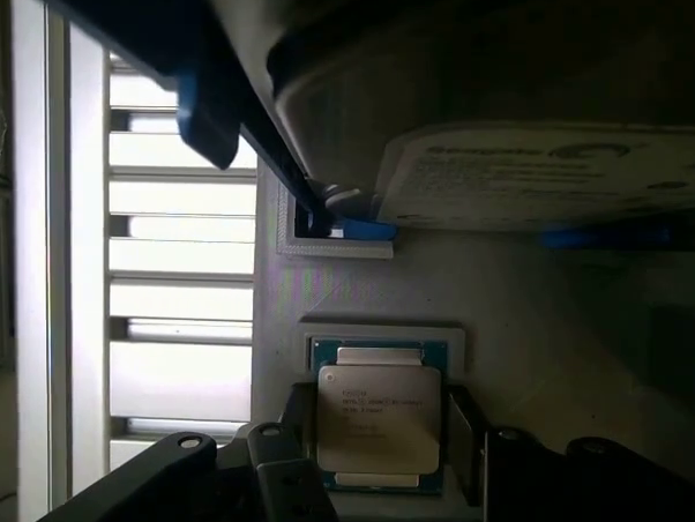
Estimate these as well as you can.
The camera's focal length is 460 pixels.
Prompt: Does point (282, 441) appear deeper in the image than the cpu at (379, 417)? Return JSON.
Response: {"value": false}

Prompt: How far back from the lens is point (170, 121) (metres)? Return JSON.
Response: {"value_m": 0.17}

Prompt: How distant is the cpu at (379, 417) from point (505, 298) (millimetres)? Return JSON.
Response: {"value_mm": 62}

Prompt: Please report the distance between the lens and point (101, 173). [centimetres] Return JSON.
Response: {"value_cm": 17}

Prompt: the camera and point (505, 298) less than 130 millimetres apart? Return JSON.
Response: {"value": false}

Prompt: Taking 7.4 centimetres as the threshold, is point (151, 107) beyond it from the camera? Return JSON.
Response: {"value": true}

